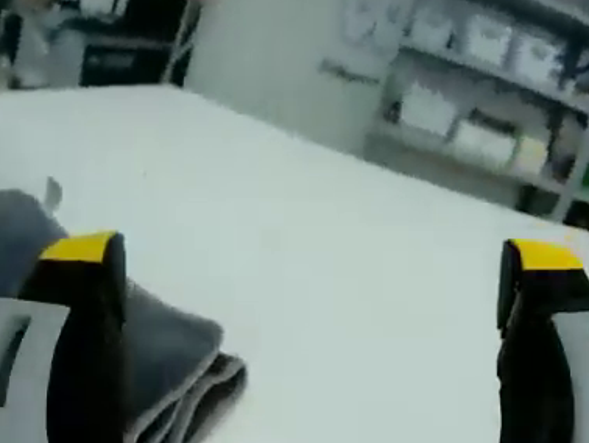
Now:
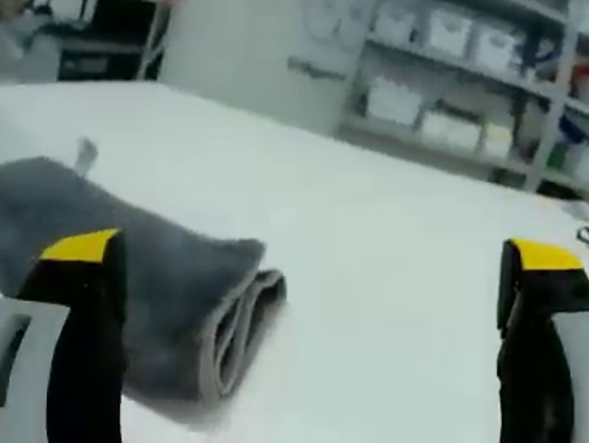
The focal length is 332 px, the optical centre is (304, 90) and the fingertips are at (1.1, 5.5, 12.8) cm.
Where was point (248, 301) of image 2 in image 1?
[191, 401]
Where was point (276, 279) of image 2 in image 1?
[234, 372]
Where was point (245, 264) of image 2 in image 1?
[201, 349]
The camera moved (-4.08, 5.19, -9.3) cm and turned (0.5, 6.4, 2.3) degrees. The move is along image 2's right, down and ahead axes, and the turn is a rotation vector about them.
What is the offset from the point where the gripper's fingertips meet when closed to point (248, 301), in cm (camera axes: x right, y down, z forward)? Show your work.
Same point in image 1: (191, 401)
Lens distortion: too large to triangulate
Depth ≈ 22.4 cm
Right of the camera ≈ -4.5 cm
Down from the camera ≈ 16.9 cm
Offset = (right, down, depth) − fingertips = (-4.5, 16.9, 22.4) − (1.1, 5.5, 12.8) = (-5.6, 11.4, 9.6) cm
Is that point where the fingertips would close? no
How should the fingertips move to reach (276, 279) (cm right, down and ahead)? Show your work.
Same point in image 1: (234, 372)
Lens distortion: too large to triangulate
Depth ≈ 27.1 cm
Right of the camera ≈ -2.6 cm
Down from the camera ≈ 17.5 cm
Offset = (right, down, depth) − fingertips = (-2.6, 17.5, 27.1) − (1.1, 5.5, 12.8) = (-3.7, 12.0, 14.3) cm
Is that point where the fingertips would close? no
